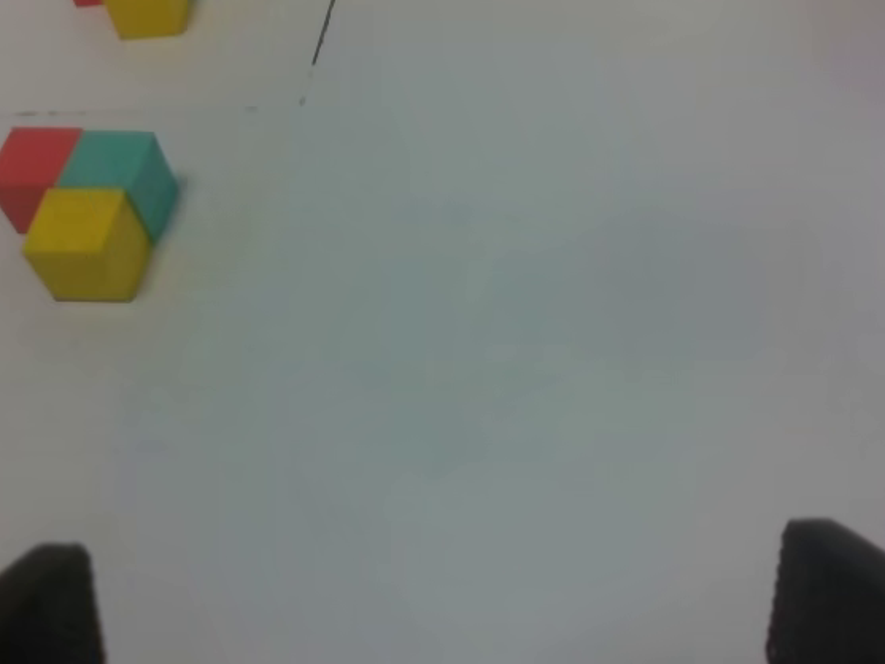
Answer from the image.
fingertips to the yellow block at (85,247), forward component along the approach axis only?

30.1 centimeters.

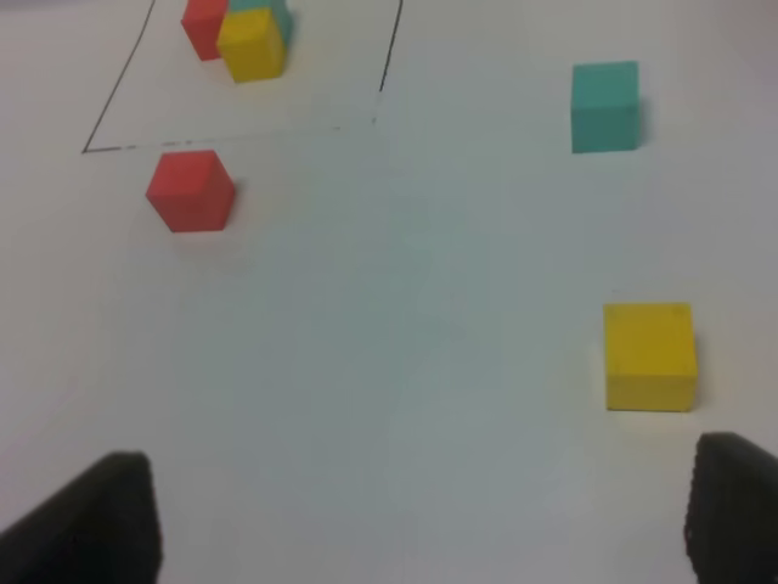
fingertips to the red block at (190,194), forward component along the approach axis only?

34.4 centimeters.

